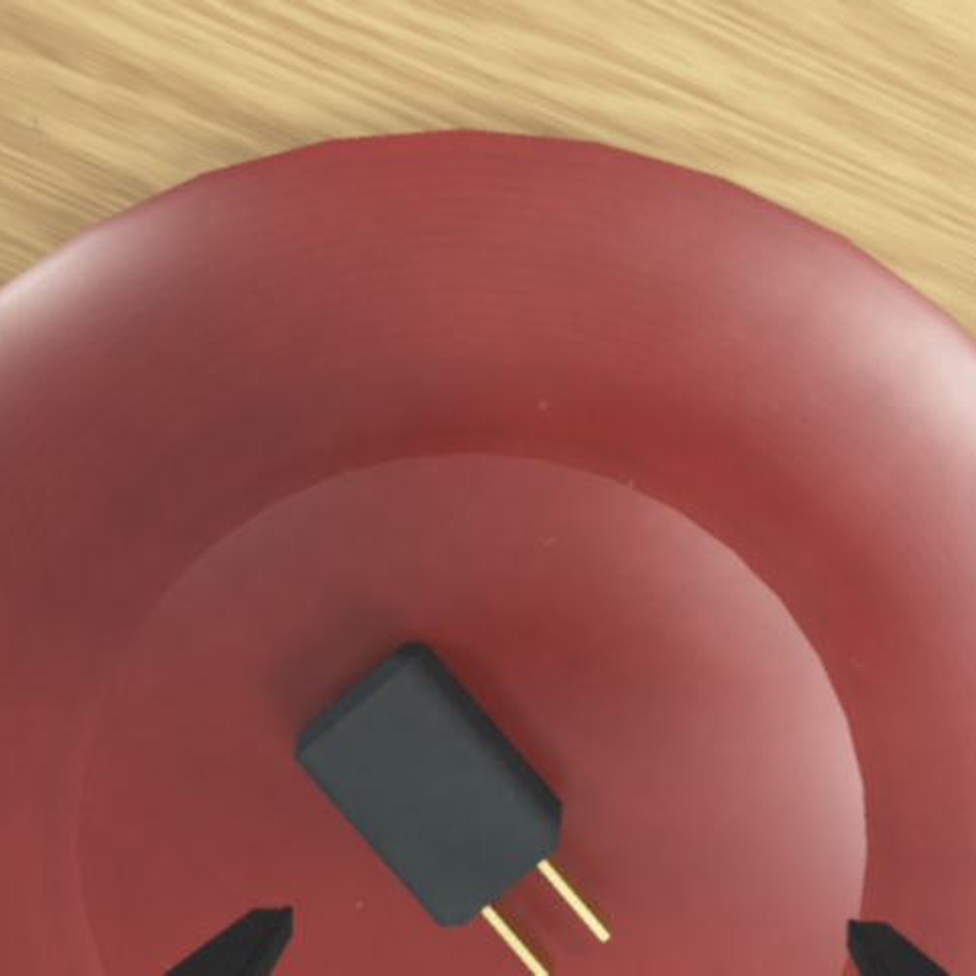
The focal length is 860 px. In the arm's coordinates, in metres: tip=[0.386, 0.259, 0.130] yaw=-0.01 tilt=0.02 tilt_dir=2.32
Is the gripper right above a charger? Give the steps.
Charger: pixel (442, 796)
Spot straight below the gripper: (579, 792)
Error right in the picture ≈ -0.023 m
Error up in the picture ≈ 0.005 m
Picture right, in the arm's axes = (cos(yaw), sin(yaw)) = (cos(-0.01), sin(-0.01)) = (1.000, -0.010)
Picture up, in the arm's axes = (-sin(yaw), cos(yaw)) = (0.010, 1.000)
Move = error right × picture right + error up × picture up = -0.023 × (1.000, -0.010) + 0.005 × (0.010, 1.000) = (-0.023, 0.005) m
Goal = tip + move = (0.386, 0.259) + (-0.023, 0.005) = (0.363, 0.264) m
Distance to move = √((-0.023)² + 0.005²) = 0.024 m
Lined up (within 0.02 m)? 0.024 ≥ 0.02, so no
